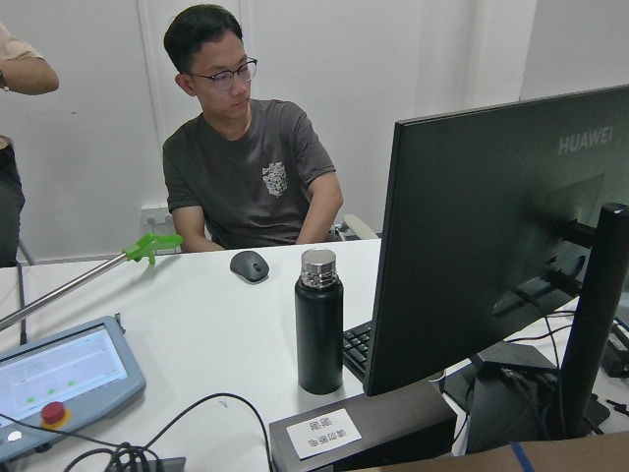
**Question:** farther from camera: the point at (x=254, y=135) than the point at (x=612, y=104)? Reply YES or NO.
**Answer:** YES

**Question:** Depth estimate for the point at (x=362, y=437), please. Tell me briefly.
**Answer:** The depth is 54.8cm.

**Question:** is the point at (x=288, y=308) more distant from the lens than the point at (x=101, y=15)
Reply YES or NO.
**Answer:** NO

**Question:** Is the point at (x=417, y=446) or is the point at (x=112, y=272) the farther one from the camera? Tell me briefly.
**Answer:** The point at (x=112, y=272) is deeper.

